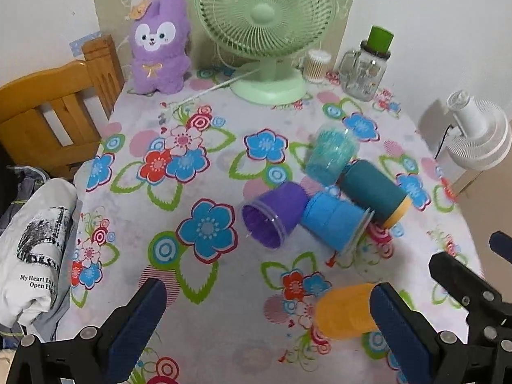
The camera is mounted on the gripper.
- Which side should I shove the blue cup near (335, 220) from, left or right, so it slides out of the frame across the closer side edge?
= left
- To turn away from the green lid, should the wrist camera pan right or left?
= left
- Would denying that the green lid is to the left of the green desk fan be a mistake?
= no
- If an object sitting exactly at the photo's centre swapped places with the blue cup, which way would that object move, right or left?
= right
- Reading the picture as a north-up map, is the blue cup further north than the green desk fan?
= no
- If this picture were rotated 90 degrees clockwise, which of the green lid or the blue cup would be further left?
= the blue cup
